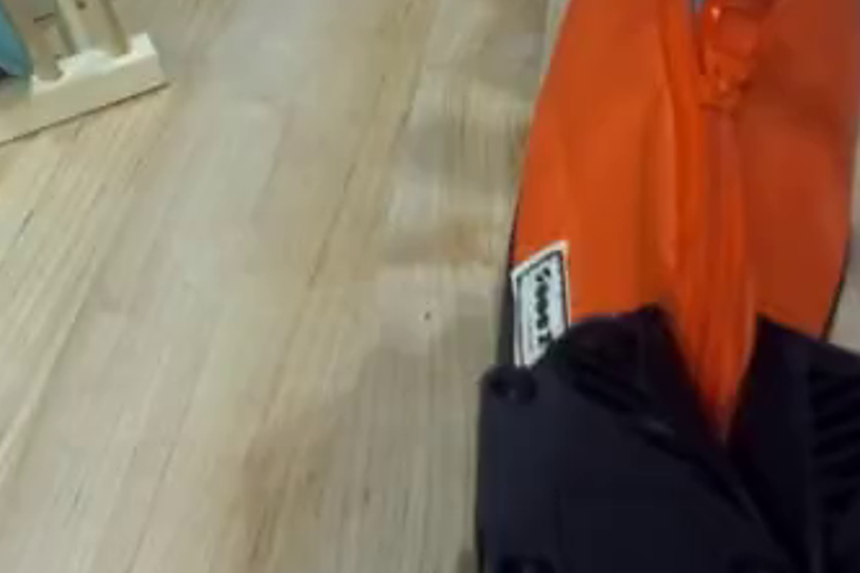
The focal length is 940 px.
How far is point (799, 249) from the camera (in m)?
0.217
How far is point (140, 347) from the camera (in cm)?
29.0
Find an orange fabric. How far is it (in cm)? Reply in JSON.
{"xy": [693, 125], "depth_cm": 20.3}
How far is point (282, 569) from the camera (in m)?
0.246
